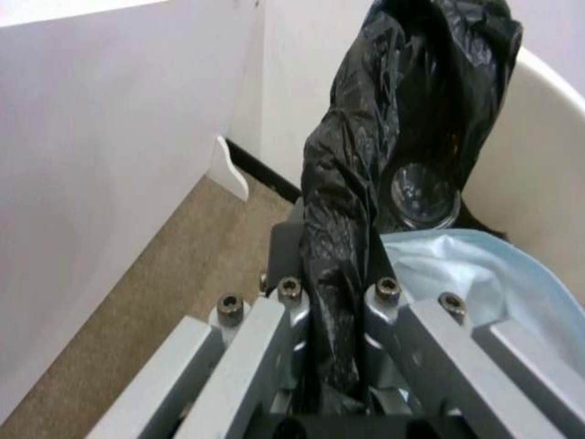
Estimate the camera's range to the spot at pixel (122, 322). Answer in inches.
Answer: Roughly 22.0 inches
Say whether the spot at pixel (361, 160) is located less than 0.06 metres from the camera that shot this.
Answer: No
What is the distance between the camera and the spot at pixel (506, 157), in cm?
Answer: Roughly 20.3 centimetres
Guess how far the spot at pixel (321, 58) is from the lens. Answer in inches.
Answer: Roughly 32.0 inches
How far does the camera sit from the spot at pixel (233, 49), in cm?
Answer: Roughly 70.3 centimetres
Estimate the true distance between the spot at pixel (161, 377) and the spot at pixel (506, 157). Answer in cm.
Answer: Roughly 23.0 centimetres
